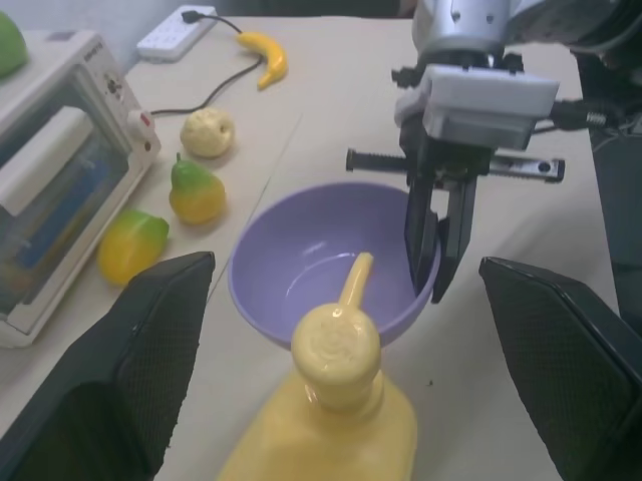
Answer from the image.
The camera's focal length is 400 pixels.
The camera is separated from the lavender bowl located at (301, 263) by 25.5 centimetres.
The 3D distance between the lavender bowl located at (301, 263) and the point at (363, 193) comes to 6.1 centimetres.
From the viewpoint of this photo, the point at (549, 303) is 7.3 centimetres away.
The vector from the point at (265, 192) to the point at (244, 308) has a length of 31.5 centimetres.
The distance from the camera to the point at (125, 106) exceeds that to the point at (244, 308) by 28.0 centimetres.
Relative to the camera, the point at (265, 192) sits at a depth of 50.9 centimetres.
